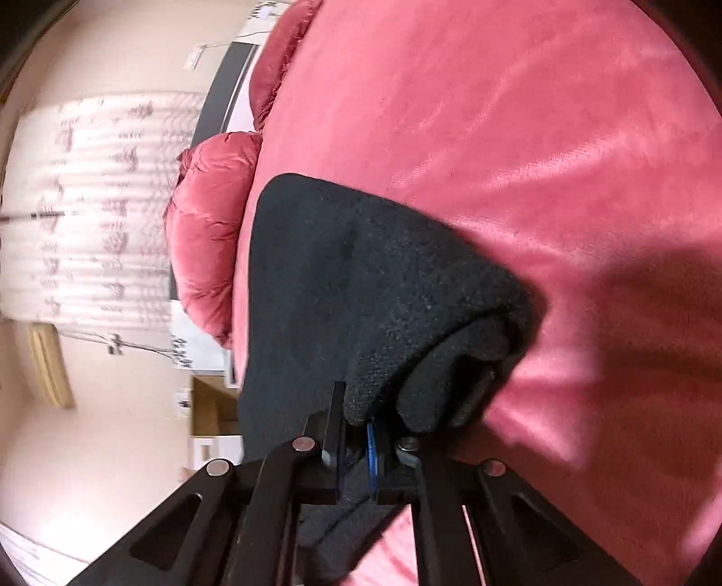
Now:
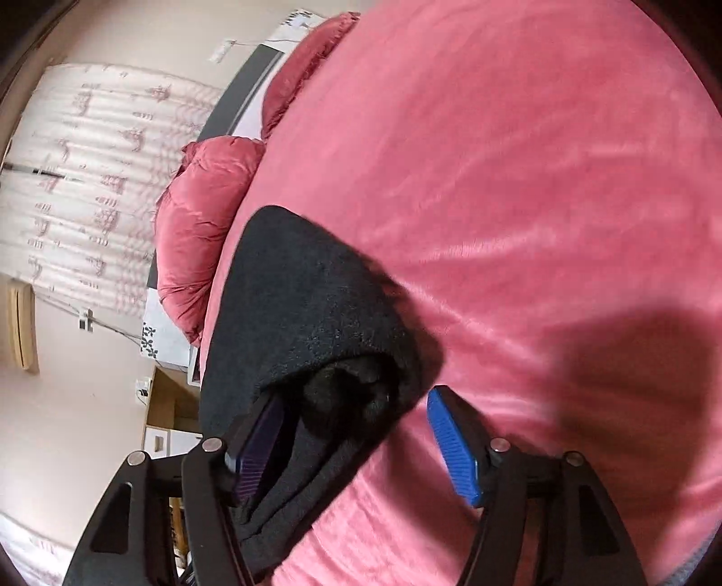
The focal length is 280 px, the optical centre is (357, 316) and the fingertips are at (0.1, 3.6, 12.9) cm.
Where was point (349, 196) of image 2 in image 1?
[369, 143]
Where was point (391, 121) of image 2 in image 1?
[397, 60]
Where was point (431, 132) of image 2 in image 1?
[451, 57]
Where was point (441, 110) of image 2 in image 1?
[454, 35]
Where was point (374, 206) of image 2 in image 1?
[404, 145]
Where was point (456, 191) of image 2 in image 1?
[504, 107]
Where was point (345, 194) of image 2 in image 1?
[364, 142]
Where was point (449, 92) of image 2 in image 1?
[457, 16]
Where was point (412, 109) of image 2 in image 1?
[419, 43]
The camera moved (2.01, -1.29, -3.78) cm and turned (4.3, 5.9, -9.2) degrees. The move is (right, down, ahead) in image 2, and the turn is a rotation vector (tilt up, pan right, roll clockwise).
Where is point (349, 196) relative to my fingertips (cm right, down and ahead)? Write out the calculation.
In image 1: (369, 143)
Lens distortion: too large to triangulate
Estimated depth: about 24.0 cm
Right of the camera: about -0.7 cm
Down from the camera: about -11.1 cm
Offset = (right, down, depth) - fingertips = (-0.7, -11.1, 24.0) - (0.1, 3.6, 12.9) = (-0.8, -14.7, 11.1) cm
Is that point where the fingertips would close? no
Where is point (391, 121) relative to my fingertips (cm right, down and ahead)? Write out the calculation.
In image 1: (397, 60)
Lens distortion: too large to triangulate
Estimated depth: about 21.8 cm
Right of the camera: about 3.2 cm
Down from the camera: about -18.7 cm
Offset = (right, down, depth) - fingertips = (3.2, -18.7, 21.8) - (0.1, 3.6, 12.9) = (3.1, -22.3, 8.9) cm
Is that point where the fingertips would close? no
